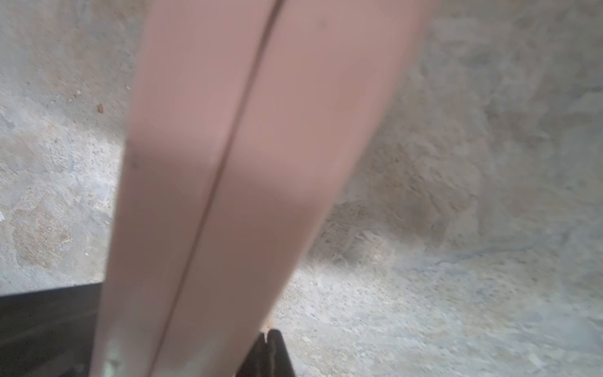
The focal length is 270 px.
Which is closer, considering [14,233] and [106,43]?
[106,43]

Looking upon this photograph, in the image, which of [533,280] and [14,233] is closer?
[533,280]

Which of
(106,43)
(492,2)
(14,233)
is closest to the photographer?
(492,2)

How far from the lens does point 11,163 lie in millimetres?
140

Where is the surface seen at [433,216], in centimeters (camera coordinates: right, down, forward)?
(4.5, 0.9, 10.4)

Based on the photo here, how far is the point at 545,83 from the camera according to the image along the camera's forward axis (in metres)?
0.085

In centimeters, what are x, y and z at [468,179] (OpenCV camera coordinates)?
(5.3, -0.3, 9.8)

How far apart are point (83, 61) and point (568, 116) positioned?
0.577 ft

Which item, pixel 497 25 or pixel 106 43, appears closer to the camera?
pixel 497 25

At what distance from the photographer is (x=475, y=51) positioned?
0.085 m

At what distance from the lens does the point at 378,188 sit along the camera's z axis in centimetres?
10.4

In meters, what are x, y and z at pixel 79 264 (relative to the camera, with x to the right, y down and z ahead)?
(-0.139, 0.044, 0.155)

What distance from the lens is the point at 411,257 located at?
0.111 meters

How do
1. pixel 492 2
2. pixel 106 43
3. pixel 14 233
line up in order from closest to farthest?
pixel 492 2, pixel 106 43, pixel 14 233

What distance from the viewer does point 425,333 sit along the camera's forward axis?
12.1cm

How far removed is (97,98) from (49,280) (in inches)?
5.43

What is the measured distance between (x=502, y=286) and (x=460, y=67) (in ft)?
0.238

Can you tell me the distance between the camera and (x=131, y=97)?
110mm

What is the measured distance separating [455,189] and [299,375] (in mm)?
113

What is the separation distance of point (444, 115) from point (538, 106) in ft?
0.075

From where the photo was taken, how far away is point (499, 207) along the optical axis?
0.324 feet

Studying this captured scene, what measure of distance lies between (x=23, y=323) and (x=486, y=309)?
0.150 metres

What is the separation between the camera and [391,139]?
0.097 metres
